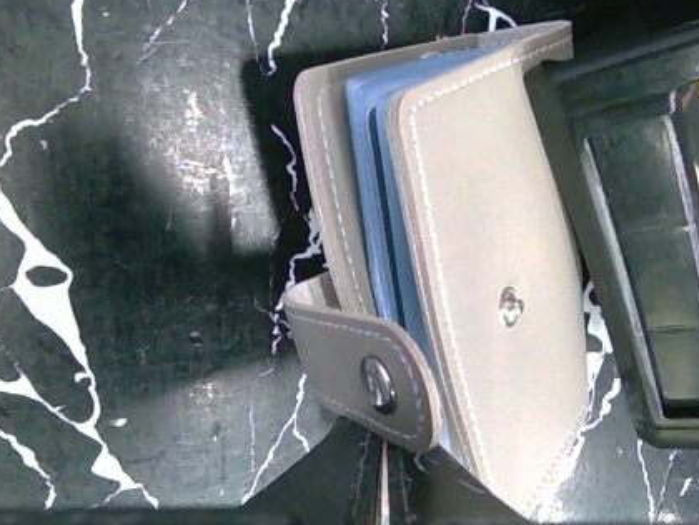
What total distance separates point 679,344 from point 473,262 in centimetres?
5.8

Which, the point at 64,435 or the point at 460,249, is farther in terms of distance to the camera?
the point at 64,435

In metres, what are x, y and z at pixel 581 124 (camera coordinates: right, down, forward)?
(0.048, -0.028, 0.133)

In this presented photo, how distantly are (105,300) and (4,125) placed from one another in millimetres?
39

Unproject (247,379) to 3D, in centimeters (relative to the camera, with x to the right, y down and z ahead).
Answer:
(-2.5, 2.9, 15.9)

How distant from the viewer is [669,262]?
136 mm

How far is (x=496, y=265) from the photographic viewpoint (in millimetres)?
131

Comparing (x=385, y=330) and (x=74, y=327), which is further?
(x=74, y=327)

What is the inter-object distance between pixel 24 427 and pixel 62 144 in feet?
0.201

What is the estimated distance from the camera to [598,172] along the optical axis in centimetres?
13.6

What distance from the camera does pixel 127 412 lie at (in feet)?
0.492

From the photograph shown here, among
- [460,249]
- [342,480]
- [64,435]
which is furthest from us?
[64,435]

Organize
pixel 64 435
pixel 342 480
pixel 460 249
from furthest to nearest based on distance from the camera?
pixel 64 435
pixel 460 249
pixel 342 480

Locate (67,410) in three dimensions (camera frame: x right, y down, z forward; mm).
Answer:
(-62, 33, 144)

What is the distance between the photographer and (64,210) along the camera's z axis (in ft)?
0.438

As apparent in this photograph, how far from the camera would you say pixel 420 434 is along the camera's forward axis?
0.332 feet

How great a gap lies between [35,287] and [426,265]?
0.080 meters

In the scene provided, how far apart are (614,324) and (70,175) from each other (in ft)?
0.403

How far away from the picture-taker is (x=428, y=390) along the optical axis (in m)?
0.099

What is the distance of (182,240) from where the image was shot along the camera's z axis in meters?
0.144

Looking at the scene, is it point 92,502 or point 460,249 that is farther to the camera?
point 92,502

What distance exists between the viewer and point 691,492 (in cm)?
25.4

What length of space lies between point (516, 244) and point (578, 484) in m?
0.129
